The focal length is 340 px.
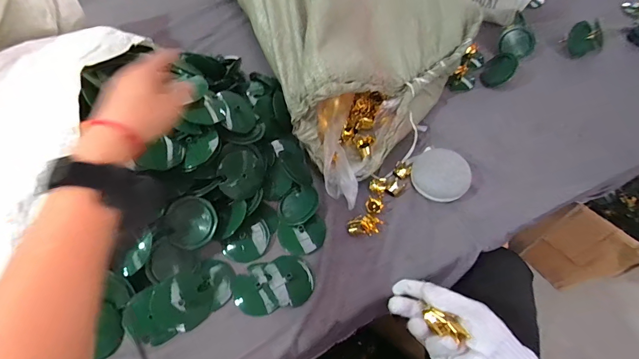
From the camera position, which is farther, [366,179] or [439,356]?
[366,179]

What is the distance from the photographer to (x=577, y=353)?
1.138m

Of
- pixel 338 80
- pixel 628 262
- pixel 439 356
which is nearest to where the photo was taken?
pixel 439 356

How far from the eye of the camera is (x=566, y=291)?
1.124 metres

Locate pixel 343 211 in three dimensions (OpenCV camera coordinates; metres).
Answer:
(0.040, 0.052, 0.550)

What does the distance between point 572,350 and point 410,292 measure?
110.1 centimetres

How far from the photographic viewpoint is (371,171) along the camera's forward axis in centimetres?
57.2

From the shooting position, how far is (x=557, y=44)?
81.5 cm

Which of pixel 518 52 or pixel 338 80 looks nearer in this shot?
pixel 338 80

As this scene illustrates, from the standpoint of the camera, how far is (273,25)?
0.620m

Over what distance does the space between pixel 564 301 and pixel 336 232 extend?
1.051 meters

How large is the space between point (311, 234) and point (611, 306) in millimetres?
1067

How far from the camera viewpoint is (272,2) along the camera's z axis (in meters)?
0.620

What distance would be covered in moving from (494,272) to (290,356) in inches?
13.76

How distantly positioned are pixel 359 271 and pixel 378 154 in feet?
0.654

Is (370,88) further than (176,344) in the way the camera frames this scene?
Yes

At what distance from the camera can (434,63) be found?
24.89 inches

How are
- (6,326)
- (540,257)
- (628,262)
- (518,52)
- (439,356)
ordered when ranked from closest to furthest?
1. (6,326)
2. (439,356)
3. (518,52)
4. (628,262)
5. (540,257)

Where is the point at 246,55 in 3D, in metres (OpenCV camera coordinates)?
(-0.171, -0.291, 0.789)

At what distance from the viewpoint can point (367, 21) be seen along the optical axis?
625 mm

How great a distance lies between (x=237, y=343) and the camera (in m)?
0.449

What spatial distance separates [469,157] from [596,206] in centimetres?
64.7

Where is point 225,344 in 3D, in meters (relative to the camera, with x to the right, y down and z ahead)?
(-0.125, 0.219, 0.446)
